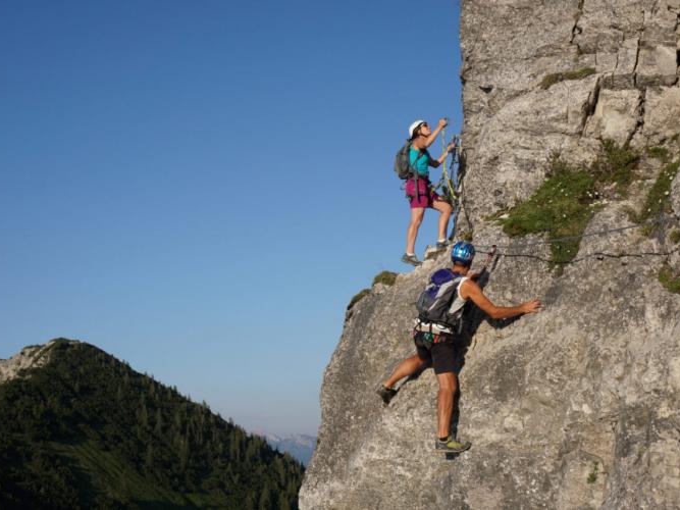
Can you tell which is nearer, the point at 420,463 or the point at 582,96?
the point at 420,463

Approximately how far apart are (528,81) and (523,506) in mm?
11414

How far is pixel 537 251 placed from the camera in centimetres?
1591

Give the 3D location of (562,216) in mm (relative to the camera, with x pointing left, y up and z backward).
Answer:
(-4729, 813, -16277)

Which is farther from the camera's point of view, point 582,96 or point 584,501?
point 582,96

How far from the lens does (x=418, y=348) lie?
1573 centimetres

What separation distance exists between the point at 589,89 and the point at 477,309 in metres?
6.28

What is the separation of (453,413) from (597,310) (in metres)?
3.50

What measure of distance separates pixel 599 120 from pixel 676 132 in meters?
1.74

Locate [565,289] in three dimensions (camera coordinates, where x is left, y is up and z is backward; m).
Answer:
(-4.34, -0.66, -14.73)

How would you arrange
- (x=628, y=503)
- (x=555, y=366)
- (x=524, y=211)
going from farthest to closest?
(x=524, y=211) > (x=555, y=366) > (x=628, y=503)

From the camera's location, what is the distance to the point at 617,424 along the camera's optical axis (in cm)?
1252

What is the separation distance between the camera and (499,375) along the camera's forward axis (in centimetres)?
1479

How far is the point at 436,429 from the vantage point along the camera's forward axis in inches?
605

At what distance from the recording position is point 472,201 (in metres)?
19.3

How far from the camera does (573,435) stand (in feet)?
43.0

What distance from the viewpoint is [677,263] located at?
13.1 meters

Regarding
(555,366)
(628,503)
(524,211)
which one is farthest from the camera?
(524,211)

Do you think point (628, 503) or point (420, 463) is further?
point (420, 463)

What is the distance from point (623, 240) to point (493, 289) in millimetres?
2892

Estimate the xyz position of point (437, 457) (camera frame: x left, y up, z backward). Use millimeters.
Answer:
(-1952, -4032, -15248)

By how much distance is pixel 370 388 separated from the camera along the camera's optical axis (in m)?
17.9

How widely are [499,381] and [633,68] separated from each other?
8.69 meters
